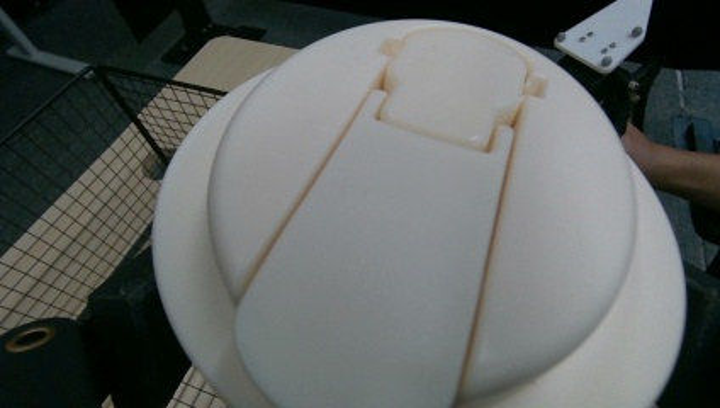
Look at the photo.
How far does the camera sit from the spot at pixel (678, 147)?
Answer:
123 centimeters
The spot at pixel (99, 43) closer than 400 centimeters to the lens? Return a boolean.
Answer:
true
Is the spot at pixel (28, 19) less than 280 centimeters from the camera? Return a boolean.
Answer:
true
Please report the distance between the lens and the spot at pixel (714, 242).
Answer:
38 centimeters
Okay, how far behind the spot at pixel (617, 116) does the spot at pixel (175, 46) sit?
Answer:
131 centimeters
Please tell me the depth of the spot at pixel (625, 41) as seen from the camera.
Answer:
28 centimeters
